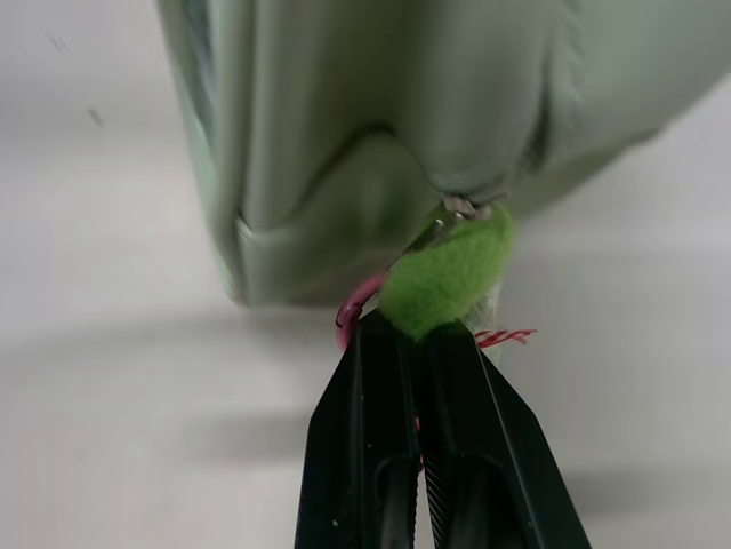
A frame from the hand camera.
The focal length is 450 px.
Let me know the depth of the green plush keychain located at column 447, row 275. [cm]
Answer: About 7.4 cm.
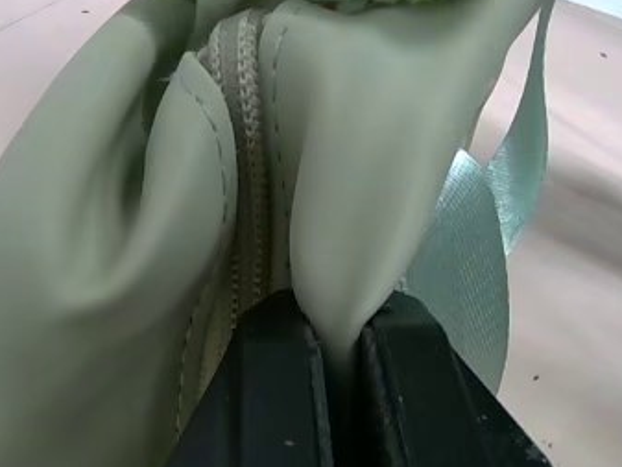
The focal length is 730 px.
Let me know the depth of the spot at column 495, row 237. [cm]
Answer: About 12.8 cm.
